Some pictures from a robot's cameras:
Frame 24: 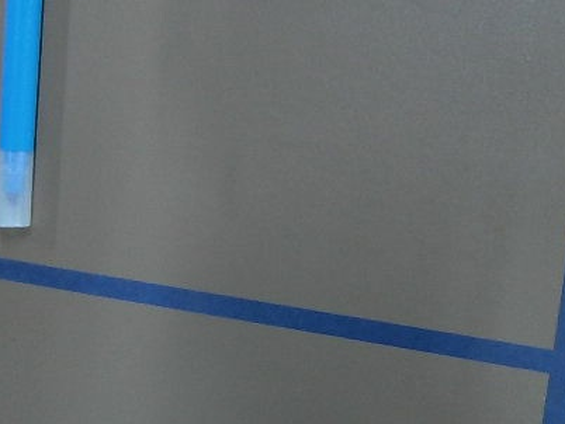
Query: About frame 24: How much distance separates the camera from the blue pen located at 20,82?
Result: 30.3 cm
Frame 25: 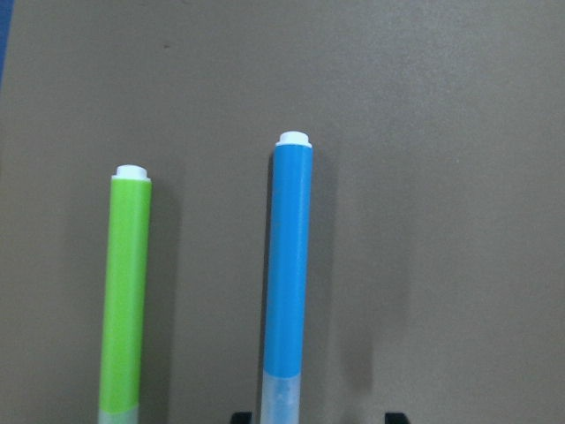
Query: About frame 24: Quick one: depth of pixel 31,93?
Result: 30.6 cm
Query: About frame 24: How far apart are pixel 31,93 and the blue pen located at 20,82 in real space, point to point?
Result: 0.7 cm
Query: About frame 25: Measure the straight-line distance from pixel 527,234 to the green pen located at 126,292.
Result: 16.9 cm
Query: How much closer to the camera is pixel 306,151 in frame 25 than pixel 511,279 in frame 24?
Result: 10.5 cm
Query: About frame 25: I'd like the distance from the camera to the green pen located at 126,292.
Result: 16.0 cm
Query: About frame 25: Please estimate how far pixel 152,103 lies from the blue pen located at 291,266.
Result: 9.2 cm
